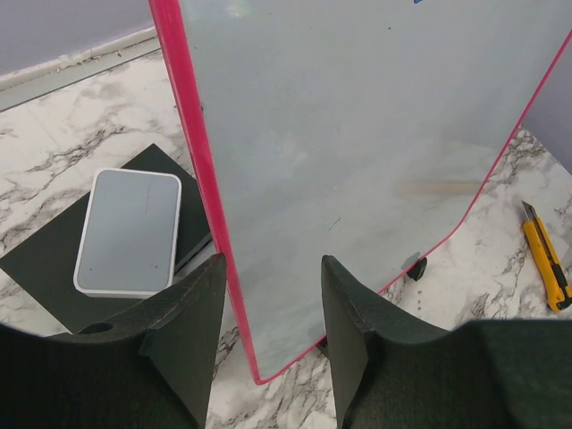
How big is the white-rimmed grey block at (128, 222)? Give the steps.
Physical size ≈ 10.5 cm
Opposite edges: (121, 298), (134, 170)
Size in pixels = √((134 − 121)² + (298 − 170)²) = 129 px
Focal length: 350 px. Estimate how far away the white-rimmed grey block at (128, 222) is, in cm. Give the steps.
Distance from the camera = focal length × physical size ÷ size in pixels = 350 × 10.5 ÷ 129 = 28.5 cm
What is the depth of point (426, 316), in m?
0.403
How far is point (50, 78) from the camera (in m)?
0.377
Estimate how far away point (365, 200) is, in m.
0.201
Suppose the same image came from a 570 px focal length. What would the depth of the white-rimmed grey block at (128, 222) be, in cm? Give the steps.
Distance from the camera = focal length × physical size ÷ size in pixels = 570 × 10.5 ÷ 129 = 46.4 cm
